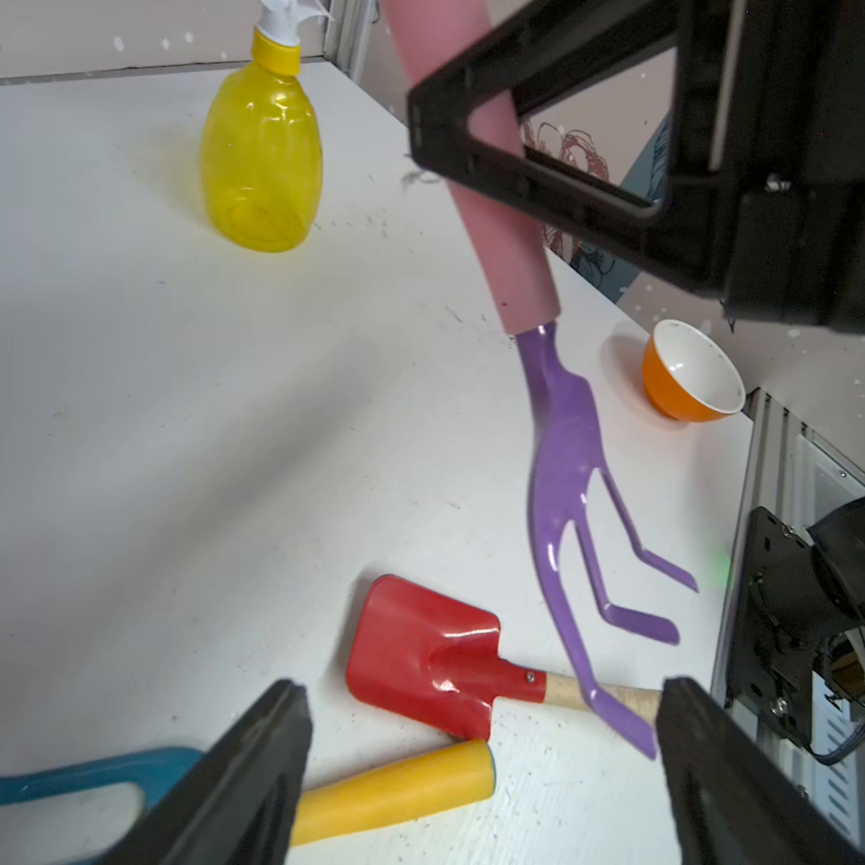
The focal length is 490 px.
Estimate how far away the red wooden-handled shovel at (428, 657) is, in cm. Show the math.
Actual size ≈ 12.0 cm
Opposite edges: (357, 630), (547, 703)
Size in the image = √((547 − 357)² + (703 − 630)²) = 204 px
Distance from the camera = focal length × actual size / size in the image = 490 × 12.0 / 204 = 28.8 cm
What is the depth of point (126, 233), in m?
0.360
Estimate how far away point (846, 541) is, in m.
0.338
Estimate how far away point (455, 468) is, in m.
0.373
